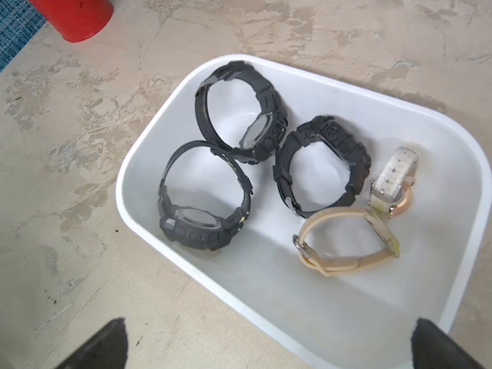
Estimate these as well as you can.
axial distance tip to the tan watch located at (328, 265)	4.2 inches
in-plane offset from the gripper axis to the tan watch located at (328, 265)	right: 1.7 inches; down: 2.6 inches
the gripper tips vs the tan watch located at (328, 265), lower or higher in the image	lower
